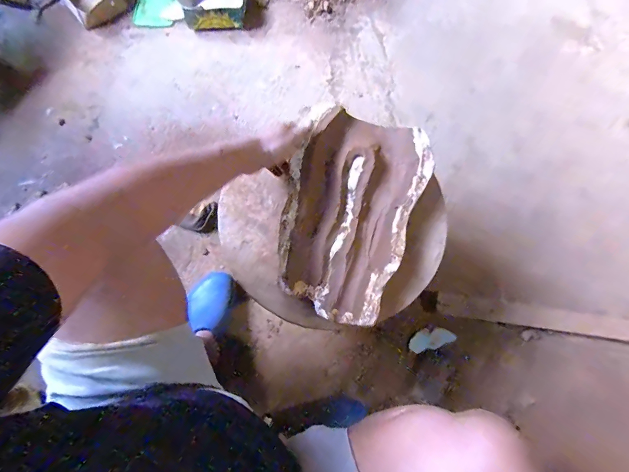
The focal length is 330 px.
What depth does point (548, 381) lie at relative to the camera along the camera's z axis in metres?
0.77

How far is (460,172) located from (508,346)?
45.4 centimetres

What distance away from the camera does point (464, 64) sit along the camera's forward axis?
992 mm

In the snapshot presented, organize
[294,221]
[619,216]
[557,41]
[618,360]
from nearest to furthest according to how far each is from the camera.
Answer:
[294,221] → [618,360] → [619,216] → [557,41]

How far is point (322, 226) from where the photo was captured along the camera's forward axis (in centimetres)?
53.5

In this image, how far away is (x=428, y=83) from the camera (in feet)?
3.24

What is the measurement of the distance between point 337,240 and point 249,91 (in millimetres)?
687

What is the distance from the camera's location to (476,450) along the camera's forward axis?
0.38 meters

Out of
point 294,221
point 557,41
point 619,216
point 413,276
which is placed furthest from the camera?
point 557,41

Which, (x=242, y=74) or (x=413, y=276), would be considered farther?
(x=242, y=74)

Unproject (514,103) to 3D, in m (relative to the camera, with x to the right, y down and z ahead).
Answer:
(0.579, -0.387, 0.984)

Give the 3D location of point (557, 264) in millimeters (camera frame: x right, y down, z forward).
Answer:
(612, 70, 878)

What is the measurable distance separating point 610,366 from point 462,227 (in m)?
0.42

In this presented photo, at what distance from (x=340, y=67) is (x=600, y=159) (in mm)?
776

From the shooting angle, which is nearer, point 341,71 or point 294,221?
point 294,221

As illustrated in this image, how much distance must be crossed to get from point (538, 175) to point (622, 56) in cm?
50.9

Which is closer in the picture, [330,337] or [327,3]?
[330,337]

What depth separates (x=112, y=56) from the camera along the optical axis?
40.93 inches

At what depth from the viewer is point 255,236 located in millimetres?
581

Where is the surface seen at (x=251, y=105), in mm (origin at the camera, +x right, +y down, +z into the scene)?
(-191, -395, 985)

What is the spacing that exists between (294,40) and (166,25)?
1.429 feet

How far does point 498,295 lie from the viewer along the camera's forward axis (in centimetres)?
86.5

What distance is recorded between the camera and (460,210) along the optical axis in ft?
2.99
